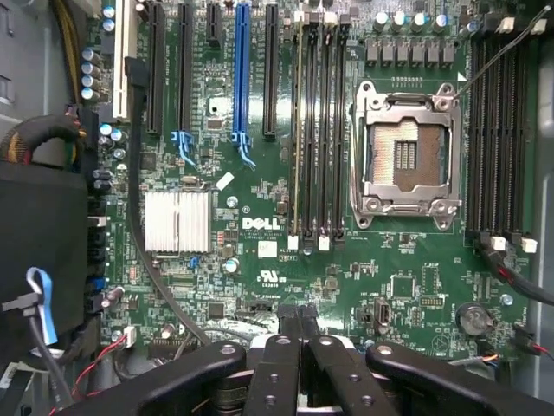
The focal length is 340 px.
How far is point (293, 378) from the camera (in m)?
0.084
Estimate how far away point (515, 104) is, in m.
0.236
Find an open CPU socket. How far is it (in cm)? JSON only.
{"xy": [405, 157], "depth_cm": 23.9}
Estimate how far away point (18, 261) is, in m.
0.164
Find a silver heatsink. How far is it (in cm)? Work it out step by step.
Location: (177, 220)
Opposite edges: (144, 221), (210, 222)
Size in pixels = sqrt((210 - 144)^2 + (222 - 221)^2) = 66 px
Physical size ≈ 4.6 cm
Depth = focal length * physical size / size in pixels = 340 * 4.6 / 66 = 23.7 cm
